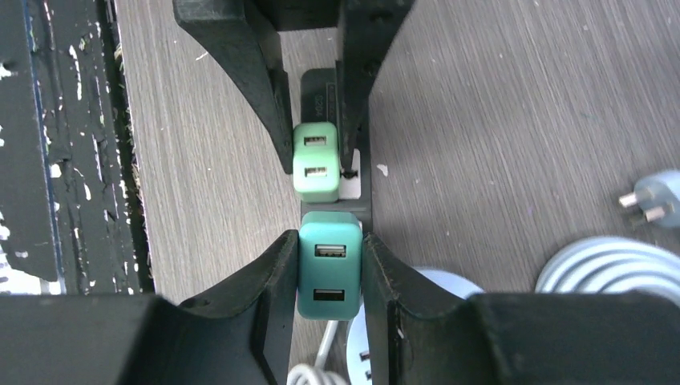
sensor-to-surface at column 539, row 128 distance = 0.264 metres.
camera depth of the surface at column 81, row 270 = 0.268 metres.
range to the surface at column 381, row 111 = 0.272 metres.
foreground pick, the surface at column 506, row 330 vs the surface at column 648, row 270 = The surface at column 506, row 330.
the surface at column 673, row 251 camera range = 0.247 metres.
